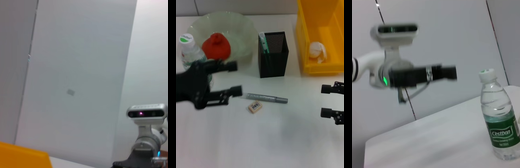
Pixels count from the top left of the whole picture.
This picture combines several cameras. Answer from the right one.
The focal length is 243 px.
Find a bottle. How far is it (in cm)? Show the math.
Pixel: (500, 127)
Endpoints: (486, 69), (511, 159)
Apparent size = √((511 - 486)² + (159 - 69)²) = 93 px
True size ≈ 17.9 cm
Depth = focal length × true size / apparent size = 243 × 17.9 / 93 = 46.8 cm
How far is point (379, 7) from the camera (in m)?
0.838
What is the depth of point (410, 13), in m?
0.866
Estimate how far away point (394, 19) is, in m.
0.854
